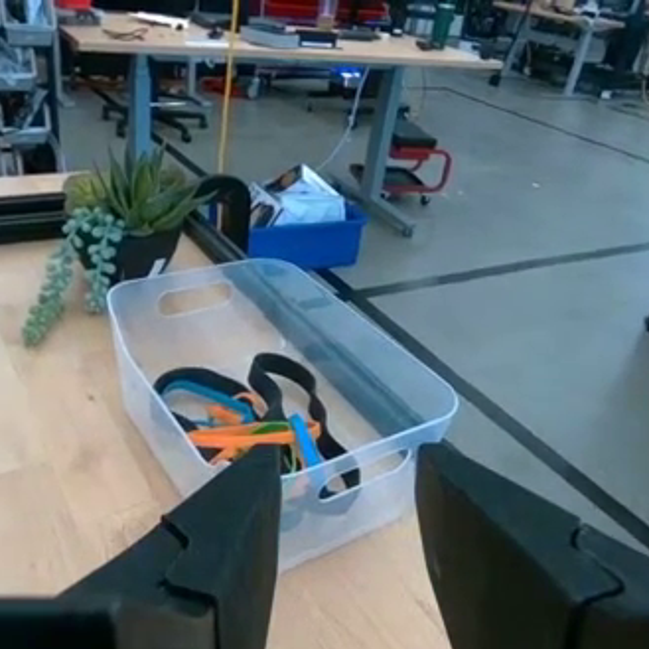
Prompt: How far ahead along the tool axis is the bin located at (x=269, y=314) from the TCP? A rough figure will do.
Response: Around 391 millimetres.

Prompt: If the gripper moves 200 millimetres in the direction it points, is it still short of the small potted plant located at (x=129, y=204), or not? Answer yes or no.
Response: Yes.

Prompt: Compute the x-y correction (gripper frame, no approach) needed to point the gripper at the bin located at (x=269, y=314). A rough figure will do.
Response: 23 millimetres to the left / 90 millimetres down.

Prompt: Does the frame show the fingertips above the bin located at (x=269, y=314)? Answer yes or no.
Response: No.

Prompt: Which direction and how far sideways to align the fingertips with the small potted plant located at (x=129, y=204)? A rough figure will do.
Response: 136 millimetres to the left.

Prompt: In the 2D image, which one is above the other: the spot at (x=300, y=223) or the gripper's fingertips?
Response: The spot at (x=300, y=223).

